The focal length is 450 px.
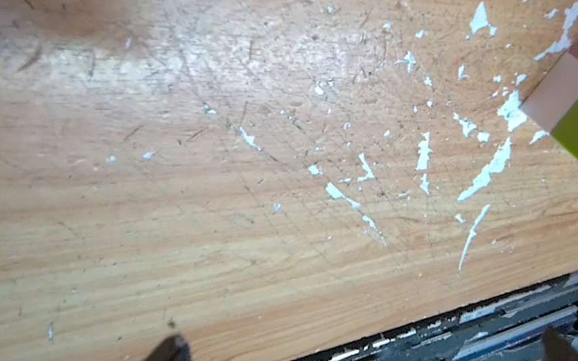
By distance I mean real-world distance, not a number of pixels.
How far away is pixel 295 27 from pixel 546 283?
308 mm

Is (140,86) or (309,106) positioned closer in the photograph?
(140,86)

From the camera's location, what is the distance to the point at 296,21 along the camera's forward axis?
13.5cm

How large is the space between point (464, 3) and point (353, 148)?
0.066 meters

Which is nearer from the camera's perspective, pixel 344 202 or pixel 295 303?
pixel 344 202

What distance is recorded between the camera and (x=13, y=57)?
0.121 m

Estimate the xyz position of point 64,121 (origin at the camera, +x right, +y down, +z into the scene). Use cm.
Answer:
(-6.1, -1.7, 13.6)

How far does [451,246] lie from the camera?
0.249 meters

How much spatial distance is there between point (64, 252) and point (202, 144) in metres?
0.056

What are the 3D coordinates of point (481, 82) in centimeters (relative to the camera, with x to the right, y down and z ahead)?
(8.1, -3.8, 17.7)

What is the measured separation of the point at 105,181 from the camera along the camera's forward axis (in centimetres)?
15.3

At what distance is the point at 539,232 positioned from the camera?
277 mm

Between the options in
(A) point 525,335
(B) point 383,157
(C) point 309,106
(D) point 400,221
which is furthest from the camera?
(A) point 525,335

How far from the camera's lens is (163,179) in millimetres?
159

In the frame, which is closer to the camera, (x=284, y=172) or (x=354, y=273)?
(x=284, y=172)

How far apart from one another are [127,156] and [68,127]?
0.018 m

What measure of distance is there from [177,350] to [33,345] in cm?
11.5

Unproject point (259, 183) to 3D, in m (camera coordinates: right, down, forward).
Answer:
(-0.009, 0.000, 0.174)

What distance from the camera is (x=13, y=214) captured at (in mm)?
151

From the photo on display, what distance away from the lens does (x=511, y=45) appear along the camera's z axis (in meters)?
0.168

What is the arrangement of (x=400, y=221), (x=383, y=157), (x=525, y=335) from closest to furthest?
(x=383, y=157), (x=400, y=221), (x=525, y=335)

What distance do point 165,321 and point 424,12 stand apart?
155mm

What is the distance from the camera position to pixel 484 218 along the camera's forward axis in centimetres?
24.3
